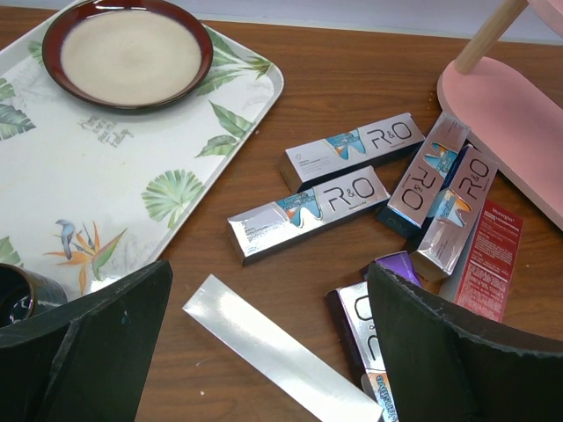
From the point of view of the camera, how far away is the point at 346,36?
0.560 meters

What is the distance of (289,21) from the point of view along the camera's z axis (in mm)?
555

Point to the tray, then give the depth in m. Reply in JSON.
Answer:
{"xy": [106, 185], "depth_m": 0.381}

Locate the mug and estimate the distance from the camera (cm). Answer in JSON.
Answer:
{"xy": [10, 299], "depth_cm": 30.5}

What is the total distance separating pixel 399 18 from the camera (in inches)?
23.19

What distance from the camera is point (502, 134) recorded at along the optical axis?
0.494 metres

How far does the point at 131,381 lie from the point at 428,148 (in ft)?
1.412

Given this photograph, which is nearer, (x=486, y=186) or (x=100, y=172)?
(x=100, y=172)

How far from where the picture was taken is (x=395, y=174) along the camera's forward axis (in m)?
0.466

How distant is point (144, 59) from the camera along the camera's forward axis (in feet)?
1.468

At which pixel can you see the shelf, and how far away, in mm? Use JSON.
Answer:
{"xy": [519, 132], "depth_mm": 502}

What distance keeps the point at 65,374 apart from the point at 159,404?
28.5 cm

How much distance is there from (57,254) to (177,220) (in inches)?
4.78

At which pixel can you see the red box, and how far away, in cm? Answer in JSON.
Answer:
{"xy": [488, 264], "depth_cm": 39.0}

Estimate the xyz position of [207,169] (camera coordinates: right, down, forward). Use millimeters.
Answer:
(-96, -54, 412)

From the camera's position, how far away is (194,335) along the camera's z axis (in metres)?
0.343

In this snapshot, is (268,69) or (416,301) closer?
(416,301)

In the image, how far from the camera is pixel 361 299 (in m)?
0.348

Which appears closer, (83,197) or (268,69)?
(83,197)

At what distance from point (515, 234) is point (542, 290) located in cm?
9.2

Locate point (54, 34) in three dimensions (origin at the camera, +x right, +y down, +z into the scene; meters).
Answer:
(-0.292, -0.225, 0.425)
